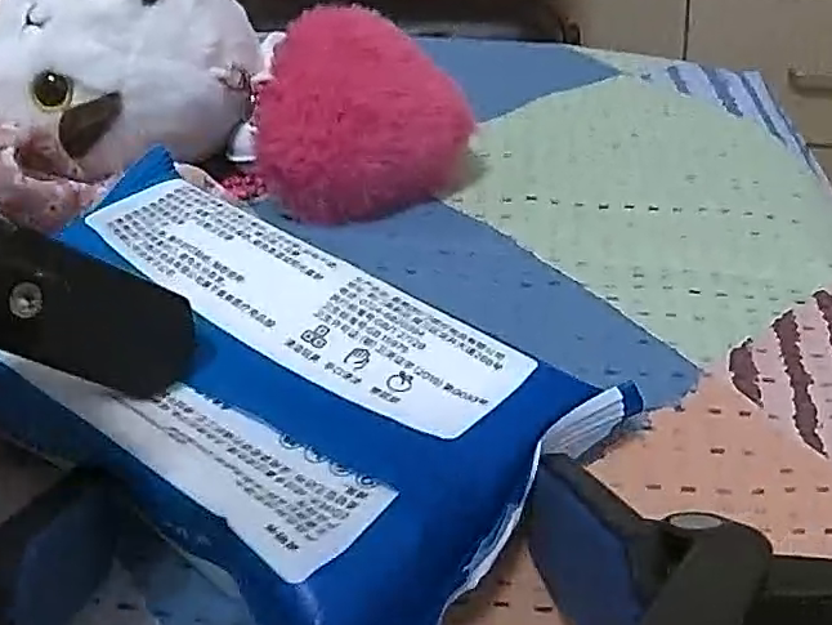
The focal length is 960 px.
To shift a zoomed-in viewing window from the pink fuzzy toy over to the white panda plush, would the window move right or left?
left
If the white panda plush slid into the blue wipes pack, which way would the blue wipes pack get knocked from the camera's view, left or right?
right
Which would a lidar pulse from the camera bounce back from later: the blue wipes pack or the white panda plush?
the white panda plush
